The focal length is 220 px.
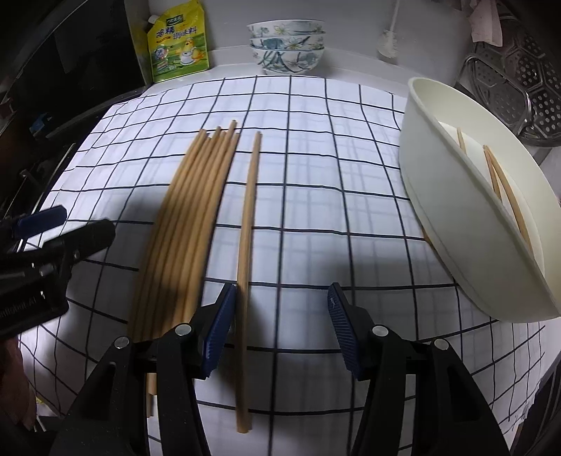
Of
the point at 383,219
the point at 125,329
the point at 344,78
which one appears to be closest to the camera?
the point at 125,329

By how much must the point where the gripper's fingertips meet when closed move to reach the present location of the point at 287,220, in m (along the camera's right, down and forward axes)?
(0.003, -0.050, 0.022)

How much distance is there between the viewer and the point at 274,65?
242 mm

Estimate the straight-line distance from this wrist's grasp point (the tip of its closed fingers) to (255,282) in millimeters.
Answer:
20

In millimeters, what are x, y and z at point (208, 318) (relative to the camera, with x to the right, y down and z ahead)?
(-32, 34, 85)

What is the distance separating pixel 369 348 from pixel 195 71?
49.0 centimetres

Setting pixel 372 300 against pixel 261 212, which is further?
pixel 261 212

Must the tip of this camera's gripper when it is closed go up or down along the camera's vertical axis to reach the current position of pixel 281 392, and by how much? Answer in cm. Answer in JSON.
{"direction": "down", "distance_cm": 5.0}

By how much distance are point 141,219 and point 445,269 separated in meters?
0.250

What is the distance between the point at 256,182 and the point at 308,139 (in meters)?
0.075

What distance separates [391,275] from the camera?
0.439ft

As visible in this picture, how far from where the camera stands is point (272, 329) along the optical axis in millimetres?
117

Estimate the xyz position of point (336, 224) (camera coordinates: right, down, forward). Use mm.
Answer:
(39, -11, 151)

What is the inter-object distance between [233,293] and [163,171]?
139mm

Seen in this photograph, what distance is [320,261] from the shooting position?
0.138 m

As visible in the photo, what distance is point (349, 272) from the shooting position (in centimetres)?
13.5

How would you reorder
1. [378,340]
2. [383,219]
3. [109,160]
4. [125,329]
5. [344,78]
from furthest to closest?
[344,78] > [109,160] > [383,219] > [125,329] > [378,340]

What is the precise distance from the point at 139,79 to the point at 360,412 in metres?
0.568

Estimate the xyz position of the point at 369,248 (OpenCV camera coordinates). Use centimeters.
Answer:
(6.2, 0.7, 14.3)

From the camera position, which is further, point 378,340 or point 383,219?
point 383,219

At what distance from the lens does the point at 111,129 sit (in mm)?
215

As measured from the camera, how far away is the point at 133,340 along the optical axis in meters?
0.105

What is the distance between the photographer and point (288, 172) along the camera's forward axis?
17.2cm

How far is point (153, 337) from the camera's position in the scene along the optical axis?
0.108 m

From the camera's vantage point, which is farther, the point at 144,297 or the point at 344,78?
the point at 344,78

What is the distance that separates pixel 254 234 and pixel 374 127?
195 mm

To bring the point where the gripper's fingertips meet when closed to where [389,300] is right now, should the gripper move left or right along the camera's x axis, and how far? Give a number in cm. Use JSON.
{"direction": "right", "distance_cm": 7.0}
